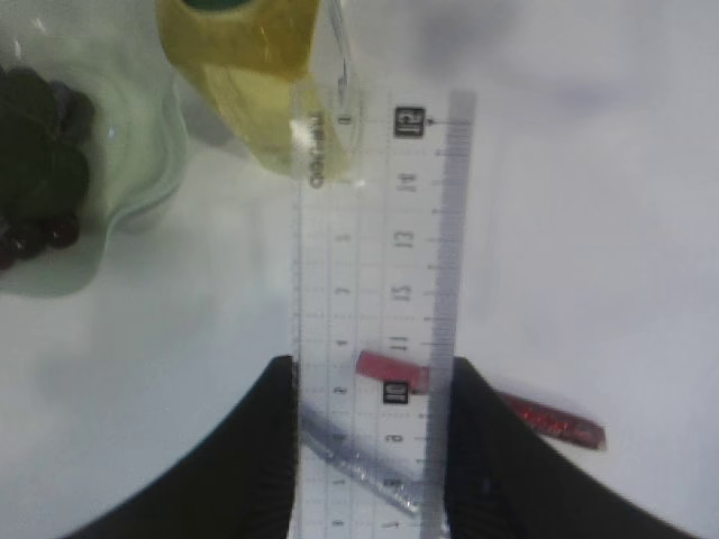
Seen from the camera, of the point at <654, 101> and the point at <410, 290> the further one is the point at <654, 101>.
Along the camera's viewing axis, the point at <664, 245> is 0.293 m out.
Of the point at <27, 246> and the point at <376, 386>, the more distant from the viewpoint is the point at <27, 246>.
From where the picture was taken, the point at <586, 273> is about 0.295 m away.
